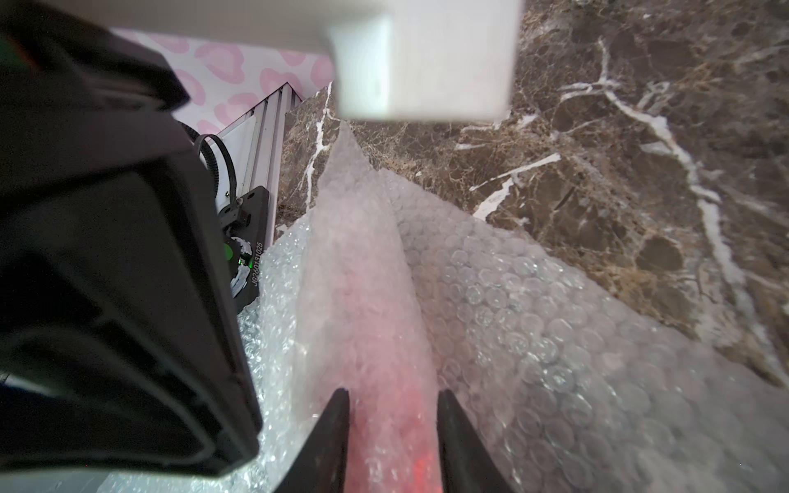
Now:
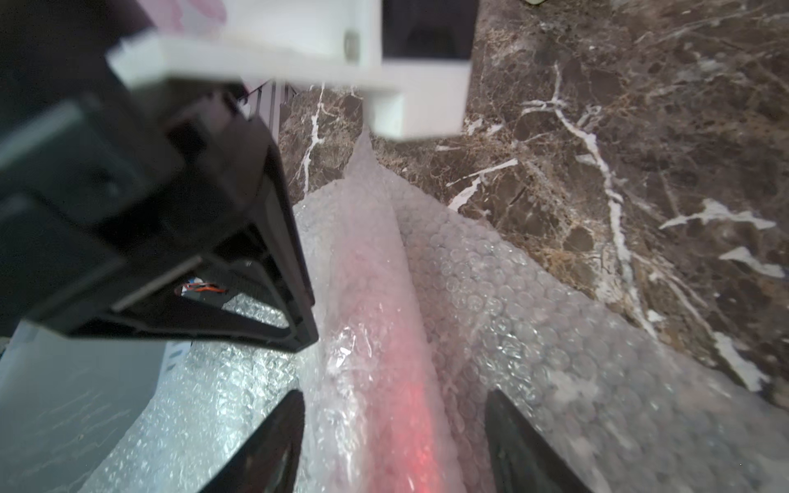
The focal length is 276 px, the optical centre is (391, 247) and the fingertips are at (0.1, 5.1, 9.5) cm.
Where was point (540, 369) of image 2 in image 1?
[624, 447]
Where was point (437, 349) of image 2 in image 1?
[466, 403]
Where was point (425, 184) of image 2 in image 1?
[444, 189]
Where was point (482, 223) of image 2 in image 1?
[519, 235]
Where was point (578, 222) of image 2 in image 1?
[655, 231]
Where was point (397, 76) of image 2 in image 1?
out of view
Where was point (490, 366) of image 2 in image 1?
[545, 437]
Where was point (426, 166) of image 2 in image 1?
[445, 168]
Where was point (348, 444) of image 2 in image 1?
out of view
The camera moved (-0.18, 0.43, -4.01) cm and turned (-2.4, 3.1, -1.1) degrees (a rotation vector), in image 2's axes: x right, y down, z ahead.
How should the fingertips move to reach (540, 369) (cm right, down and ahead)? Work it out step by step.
In image 1: (624, 447)
Lens distortion: small
Without the rotation = (624, 447) rotated by (2.4, -3.1, 1.1) degrees = (590, 426)
Shift in y = 426 − 369 = 57 px
Pixels from centre = 426 − 247 = 179 px
Depth = (focal length × move down − pixels from centre × move ahead) / shift = (276 × 0.43 − 179 × (-4.01)) / 57 = (118.68 − (-717.79)) / 57 = 836.47 / 57 = 14.7 cm
Right of the camera ≈ 8.0 cm
Down from the camera ≈ 6.1 cm
Offset = (right, down, depth) − fingertips = (8.0, 6.1, 14.7) − (0.1, 5.1, 9.5) = (7.9, 1.0, 5.2) cm
Is that point where the fingertips would close? no
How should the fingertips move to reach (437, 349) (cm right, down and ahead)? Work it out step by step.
In image 1: (466, 403)
Lens distortion: small
Without the rotation = (466, 403) rotated by (2.4, -3.1, 1.1) degrees = (446, 387)
Shift in y = 387 − 349 = 38 px
Pixels from centre = 387 − 247 = 140 px
Depth = (focal length × move down − pixels from centre × move ahead) / shift = (276 × 0.43 − 140 × (-4.01)) / 38 = (118.68 − (-561.4)) / 38 = 680.08 / 38 = 17.9 cm
Right of the camera ≈ 3.0 cm
Down from the camera ≈ 6.2 cm
Offset = (right, down, depth) − fingertips = (3.0, 6.2, 17.9) − (0.1, 5.1, 9.5) = (2.9, 1.1, 8.4) cm
Is that point where the fingertips would close? no
